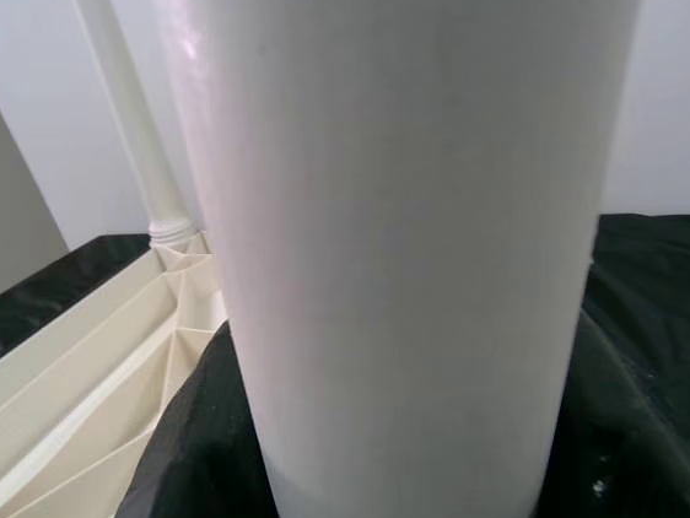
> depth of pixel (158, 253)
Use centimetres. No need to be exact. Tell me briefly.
Approximately 50 cm.
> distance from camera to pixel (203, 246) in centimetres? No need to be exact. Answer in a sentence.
The camera is 54 cm from pixel (203, 246).
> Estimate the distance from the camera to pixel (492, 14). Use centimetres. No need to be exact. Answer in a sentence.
It's about 4 cm away.
